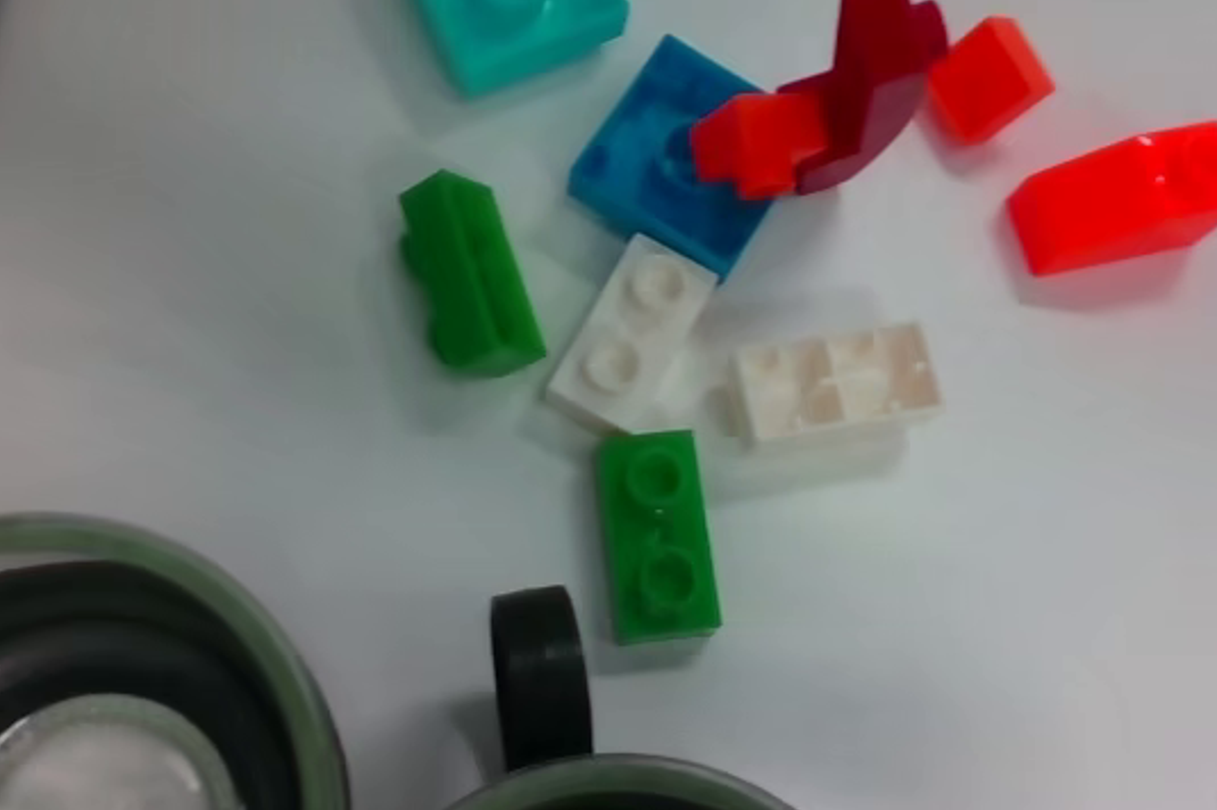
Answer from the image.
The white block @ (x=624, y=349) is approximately 15 millimetres in width.
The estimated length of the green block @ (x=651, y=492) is 31 millimetres.
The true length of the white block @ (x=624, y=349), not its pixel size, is 32 millimetres.
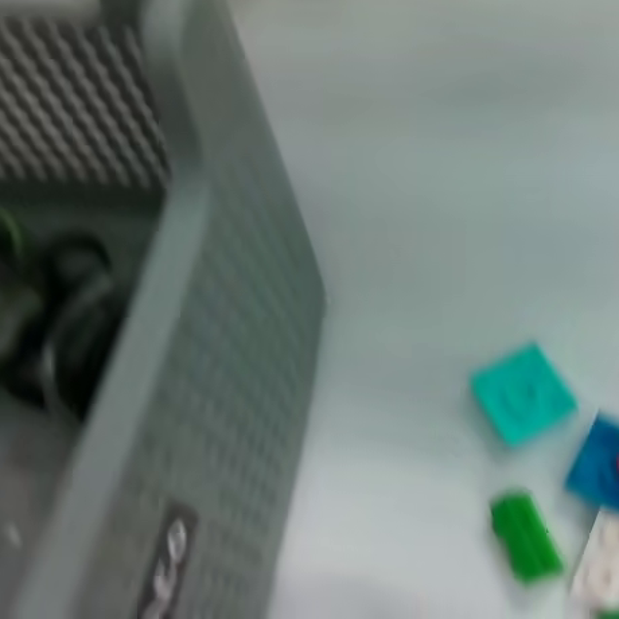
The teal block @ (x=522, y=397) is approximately 31 millimetres in width.
